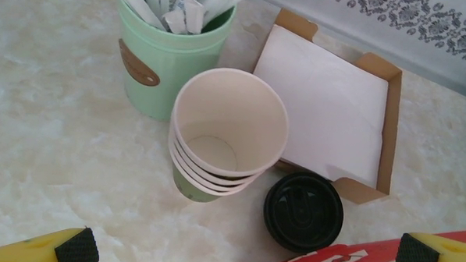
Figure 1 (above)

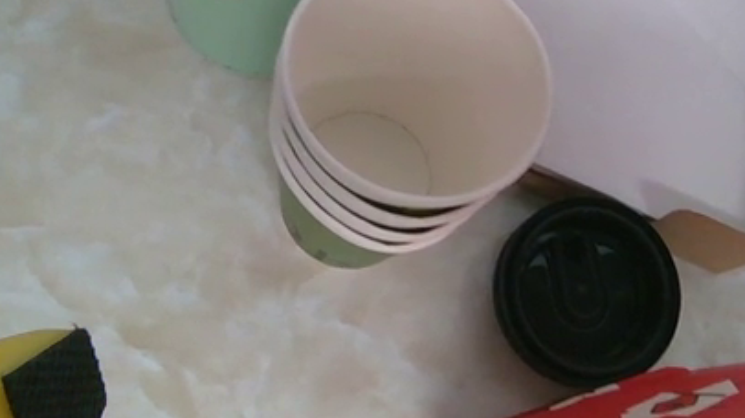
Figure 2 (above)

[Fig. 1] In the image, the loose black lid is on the right.
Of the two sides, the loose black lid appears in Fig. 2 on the right.
